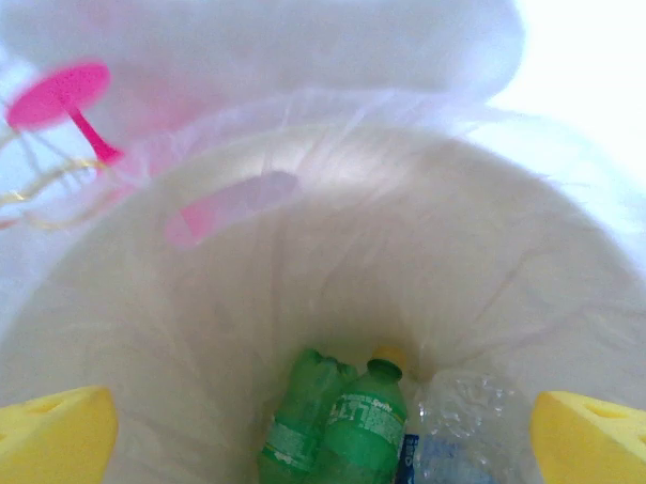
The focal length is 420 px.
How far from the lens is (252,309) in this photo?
32.6 cm

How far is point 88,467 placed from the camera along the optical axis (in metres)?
0.084

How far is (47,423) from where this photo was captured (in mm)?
73

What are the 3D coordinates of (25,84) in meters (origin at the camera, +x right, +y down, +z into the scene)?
(-0.258, -0.136, 0.362)

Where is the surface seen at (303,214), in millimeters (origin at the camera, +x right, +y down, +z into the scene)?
(-13, -18, 275)

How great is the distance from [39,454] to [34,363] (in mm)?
146

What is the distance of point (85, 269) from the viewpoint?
210 millimetres

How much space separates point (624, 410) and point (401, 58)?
0.268m

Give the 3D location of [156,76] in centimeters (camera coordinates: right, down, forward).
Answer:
(-13.2, -13.2, 33.4)

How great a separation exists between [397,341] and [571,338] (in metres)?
0.209

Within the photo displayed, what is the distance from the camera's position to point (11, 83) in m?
0.363

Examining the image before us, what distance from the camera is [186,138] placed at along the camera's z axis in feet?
0.746

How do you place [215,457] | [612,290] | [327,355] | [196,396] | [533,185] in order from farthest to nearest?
[327,355] > [215,457] > [196,396] > [533,185] > [612,290]

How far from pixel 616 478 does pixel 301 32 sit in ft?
0.961

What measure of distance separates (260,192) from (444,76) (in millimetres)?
158

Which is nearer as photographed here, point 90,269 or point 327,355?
point 90,269

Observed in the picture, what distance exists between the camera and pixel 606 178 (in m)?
0.168

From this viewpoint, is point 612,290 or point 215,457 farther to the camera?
point 215,457

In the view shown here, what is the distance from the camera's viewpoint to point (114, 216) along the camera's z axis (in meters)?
0.215

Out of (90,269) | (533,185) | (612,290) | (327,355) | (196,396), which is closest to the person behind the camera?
(612,290)

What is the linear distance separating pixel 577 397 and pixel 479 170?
0.441 feet

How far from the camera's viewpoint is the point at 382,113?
8.59 inches

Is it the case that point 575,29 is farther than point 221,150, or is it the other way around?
point 575,29
